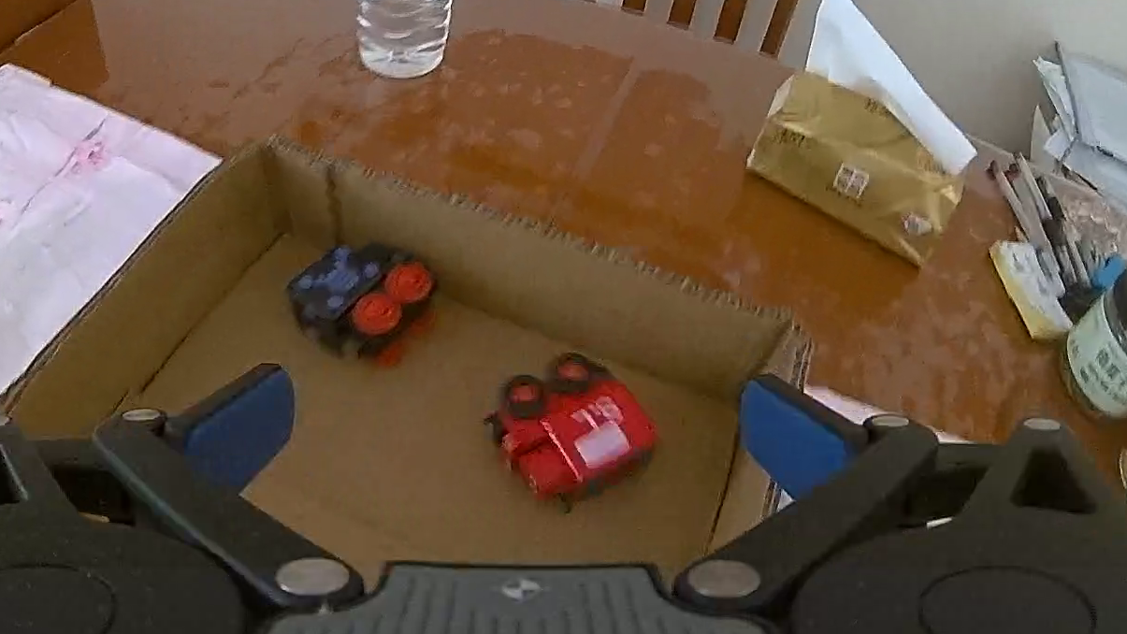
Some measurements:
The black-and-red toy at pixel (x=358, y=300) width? ~60 mm.
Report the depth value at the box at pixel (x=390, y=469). ~259 mm.
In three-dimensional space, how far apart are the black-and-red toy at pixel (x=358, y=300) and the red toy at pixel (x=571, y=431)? ~102 mm.
